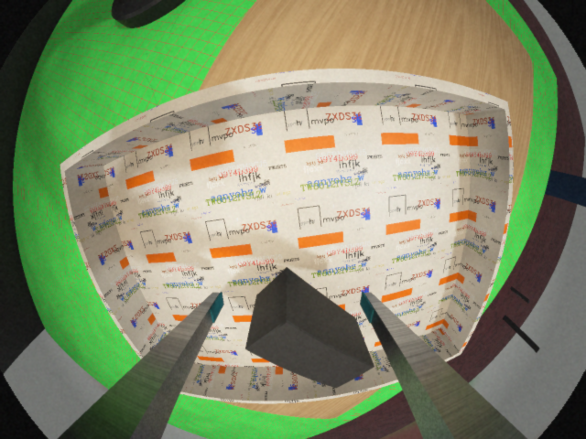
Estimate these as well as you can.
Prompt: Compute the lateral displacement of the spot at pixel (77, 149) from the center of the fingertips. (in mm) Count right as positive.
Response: -198

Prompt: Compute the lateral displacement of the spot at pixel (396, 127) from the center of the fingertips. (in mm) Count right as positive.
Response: +66

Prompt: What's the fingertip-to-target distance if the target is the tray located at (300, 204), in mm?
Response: 56

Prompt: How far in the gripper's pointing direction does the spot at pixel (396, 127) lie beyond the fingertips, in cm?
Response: 2.7

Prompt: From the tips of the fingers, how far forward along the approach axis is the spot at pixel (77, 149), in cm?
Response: 2.5

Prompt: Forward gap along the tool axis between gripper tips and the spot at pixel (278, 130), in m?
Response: 0.026

